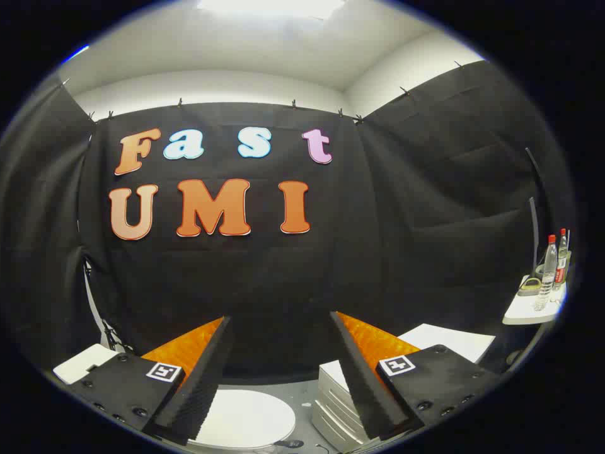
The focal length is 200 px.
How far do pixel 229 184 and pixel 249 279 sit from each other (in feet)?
2.075

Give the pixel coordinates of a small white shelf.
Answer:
(525,313)

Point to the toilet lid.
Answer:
(248, 419)

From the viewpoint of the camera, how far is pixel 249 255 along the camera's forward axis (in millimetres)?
1108

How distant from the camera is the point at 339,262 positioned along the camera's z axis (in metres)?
1.261

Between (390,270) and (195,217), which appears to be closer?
(195,217)

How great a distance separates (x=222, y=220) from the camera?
105.5cm

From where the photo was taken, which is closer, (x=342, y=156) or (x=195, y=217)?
(x=195, y=217)

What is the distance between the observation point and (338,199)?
51.57 inches

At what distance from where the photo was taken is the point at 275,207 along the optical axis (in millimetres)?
1160

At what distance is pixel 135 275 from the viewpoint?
907 millimetres

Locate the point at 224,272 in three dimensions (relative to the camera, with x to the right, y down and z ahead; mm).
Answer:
(-436, 298, 1063)

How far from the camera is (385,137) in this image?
4.203 ft

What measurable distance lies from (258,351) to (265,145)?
1.578 metres

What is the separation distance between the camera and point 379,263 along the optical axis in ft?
4.369

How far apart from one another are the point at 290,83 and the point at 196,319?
2.521m

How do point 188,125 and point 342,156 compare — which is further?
point 342,156

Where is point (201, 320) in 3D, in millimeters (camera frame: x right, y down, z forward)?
(-613, 674, 1021)

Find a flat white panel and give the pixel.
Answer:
(452, 340)

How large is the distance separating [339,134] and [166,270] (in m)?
1.628
